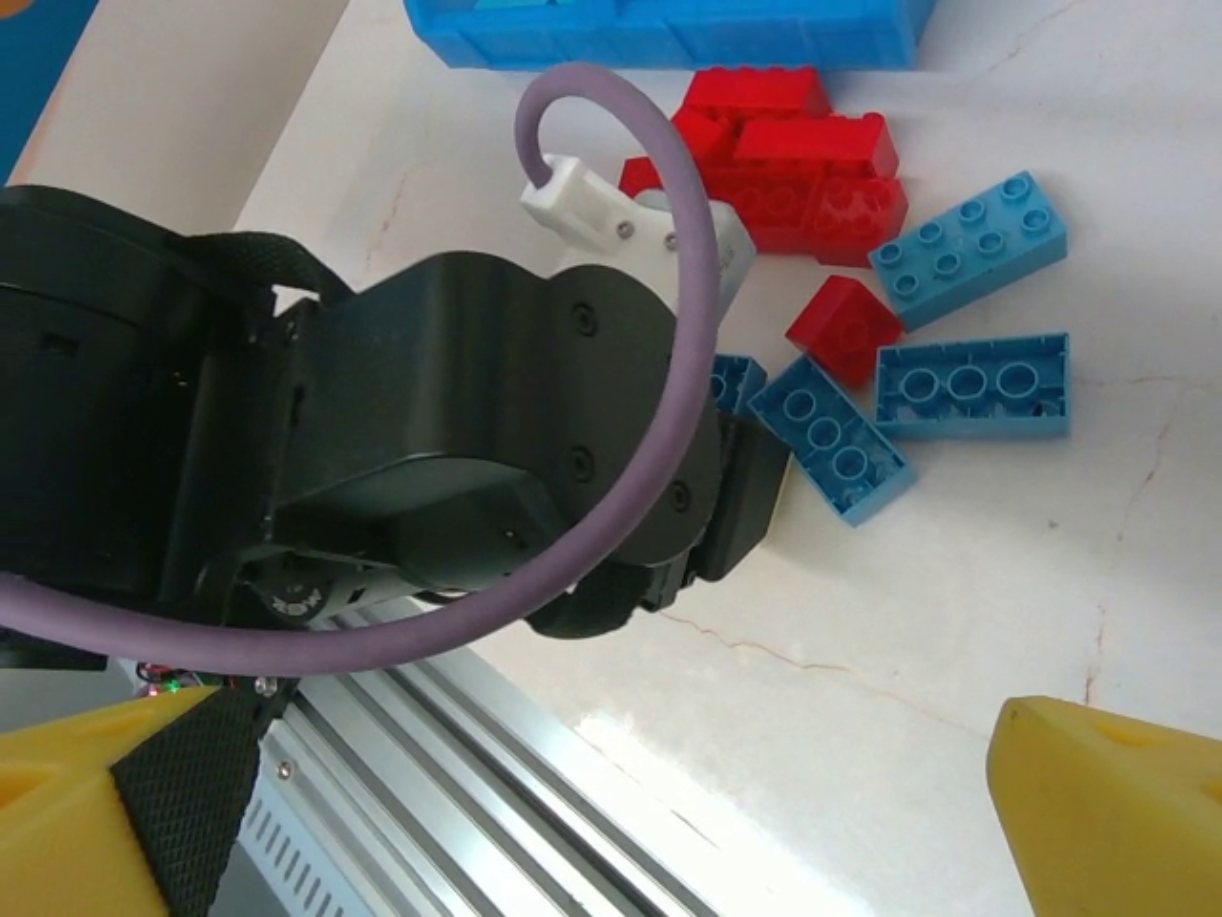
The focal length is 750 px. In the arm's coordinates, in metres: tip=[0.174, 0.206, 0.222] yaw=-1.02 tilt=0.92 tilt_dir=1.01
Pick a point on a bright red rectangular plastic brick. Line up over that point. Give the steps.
Bright red rectangular plastic brick: pixel (745, 94)
Where the gripper would land: (914, 720)
Error right in the picture: about -0.034 m
Error up in the picture: about 0.272 m
Picture right, in the arm's axes = (cos(yaw), sin(yaw)) = (cos(-1.02), sin(-1.02)) = (0.523, -0.852)
Picture up, in the arm's axes = (-sin(yaw), cos(yaw)) = (0.852, 0.523)
Move = error right * picture right + error up * picture up = -0.034 * (0.523, -0.852) + 0.272 * (0.852, 0.523) = (0.214, 0.171) m
New position = tip + move = (0.174, 0.206) + (0.214, 0.171) = (0.388, 0.377) m
Distance to move = sqrt(0.214^2 + 0.171^2) = 0.274 m
Already lined up (within 0.02 m)? 0.274 >= 0.02, so no
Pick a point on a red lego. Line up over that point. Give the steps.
Red lego: pixel (842, 329)
Where the gripper would land: (914, 720)
Error right in the picture: about -0.004 m
Error up in the picture: about 0.144 m
Picture right, in the arm's axes = (cos(yaw), sin(yaw)) = (cos(-1.02), sin(-1.02)) = (0.523, -0.852)
Picture up, in the arm's axes = (-sin(yaw), cos(yaw)) = (0.852, 0.523)
Move = error right * picture right + error up * picture up = -0.004 * (0.523, -0.852) + 0.144 * (0.852, 0.523) = (0.121, 0.079) m
New position = tip + move = (0.174, 0.206) + (0.121, 0.079) = (0.295, 0.285) m
Distance to move = sqrt(0.121^2 + 0.079^2) = 0.145 m
Already lined up (within 0.02 m)? 0.145 >= 0.02, so no
